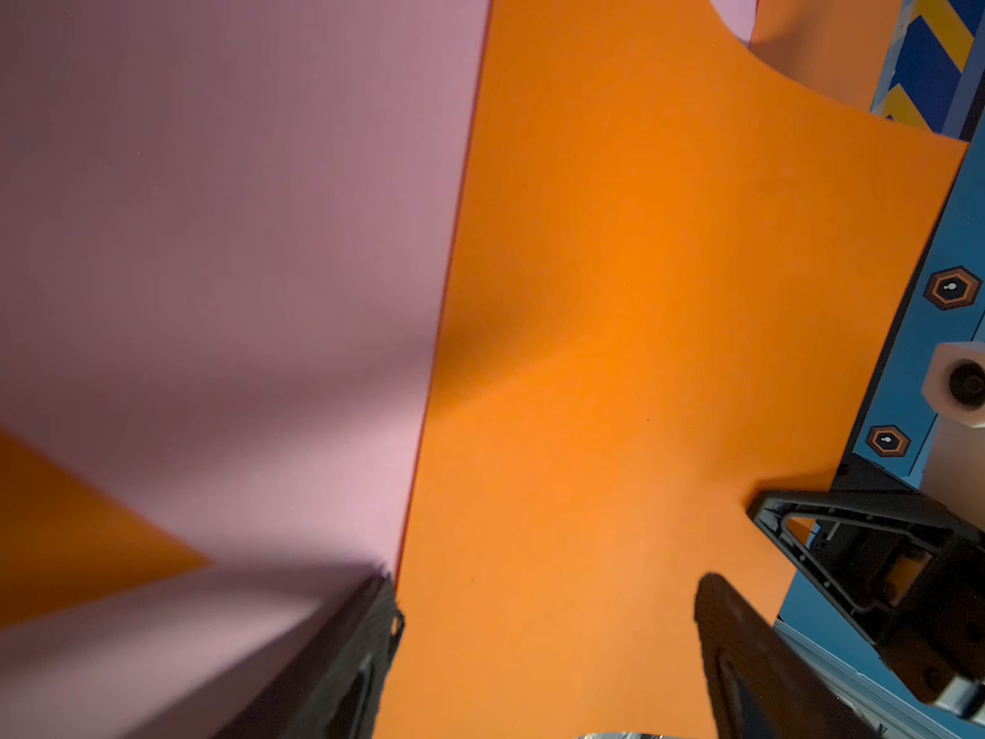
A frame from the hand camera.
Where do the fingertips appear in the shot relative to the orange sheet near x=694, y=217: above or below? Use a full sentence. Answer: The fingertips appear below the orange sheet near x=694, y=217 in the shot.
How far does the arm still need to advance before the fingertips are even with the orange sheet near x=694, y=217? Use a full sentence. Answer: The orange sheet near x=694, y=217 lies ahead of the gripper tips, along the gripper axis, by 81 mm.
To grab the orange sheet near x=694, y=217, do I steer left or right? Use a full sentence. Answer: With the gripper as reference, the orange sheet near x=694, y=217 sits to the right.
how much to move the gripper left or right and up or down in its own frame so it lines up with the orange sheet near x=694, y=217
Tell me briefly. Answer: Go 49 mm to the right and 67 mm up.
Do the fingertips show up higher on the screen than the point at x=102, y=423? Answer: No.
